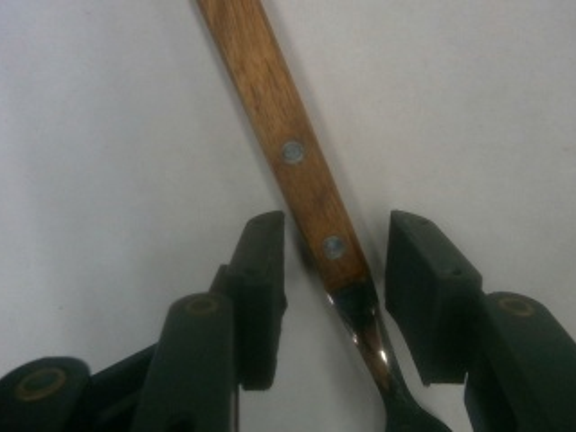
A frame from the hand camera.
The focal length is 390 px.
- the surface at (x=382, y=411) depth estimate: 12 centimeters
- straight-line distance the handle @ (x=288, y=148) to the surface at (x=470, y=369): 7 centimeters
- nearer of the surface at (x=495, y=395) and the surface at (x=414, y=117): The surface at (x=495, y=395)
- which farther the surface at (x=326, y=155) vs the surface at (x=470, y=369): The surface at (x=326, y=155)
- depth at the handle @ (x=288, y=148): 10 centimeters
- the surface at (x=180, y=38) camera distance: 11 centimeters
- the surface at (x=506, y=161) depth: 11 centimeters
